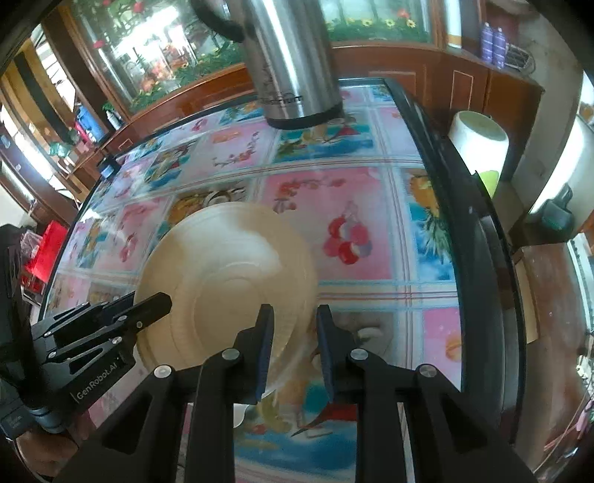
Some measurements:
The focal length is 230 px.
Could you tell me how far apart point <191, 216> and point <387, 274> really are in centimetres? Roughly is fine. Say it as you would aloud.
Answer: Sixteen centimetres
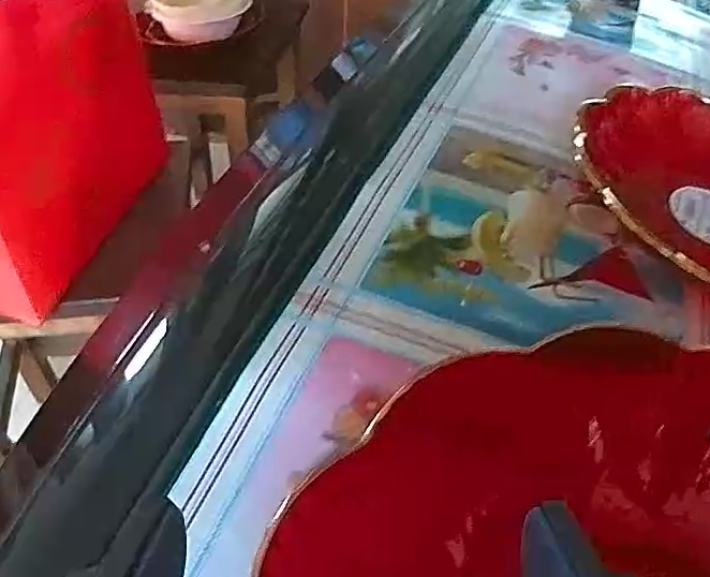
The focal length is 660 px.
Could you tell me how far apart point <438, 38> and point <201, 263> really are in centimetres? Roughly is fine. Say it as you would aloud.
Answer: Twenty-three centimetres
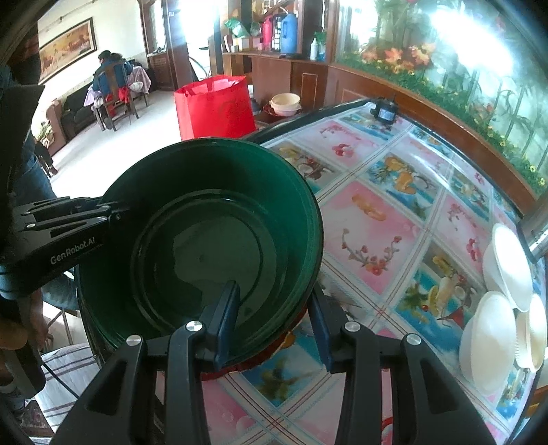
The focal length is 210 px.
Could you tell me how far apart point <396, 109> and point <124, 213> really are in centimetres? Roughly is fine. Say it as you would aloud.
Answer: Fifty-eight centimetres
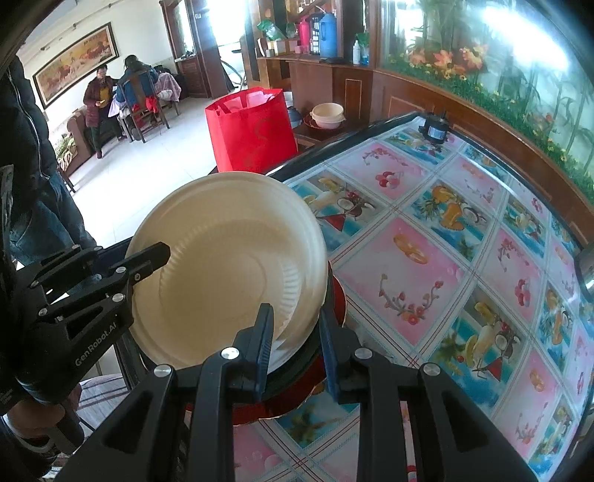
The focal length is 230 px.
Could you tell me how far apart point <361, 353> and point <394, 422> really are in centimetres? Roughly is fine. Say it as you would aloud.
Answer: Three centimetres
